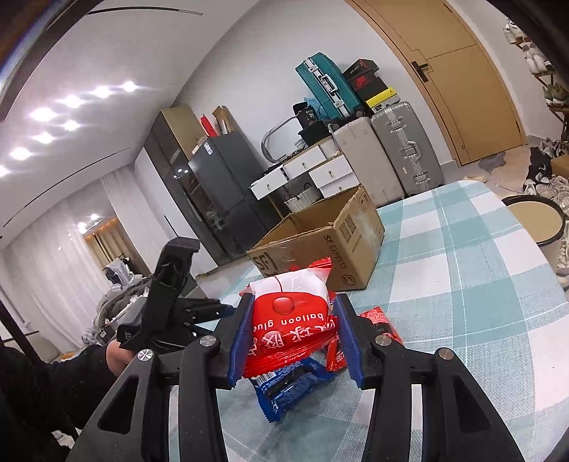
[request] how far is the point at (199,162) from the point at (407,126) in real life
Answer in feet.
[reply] 7.0 feet
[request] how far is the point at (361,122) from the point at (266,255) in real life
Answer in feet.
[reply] 4.8 feet
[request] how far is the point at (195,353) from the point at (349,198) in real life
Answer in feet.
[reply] 1.2 feet
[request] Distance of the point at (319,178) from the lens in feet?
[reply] 5.8 feet
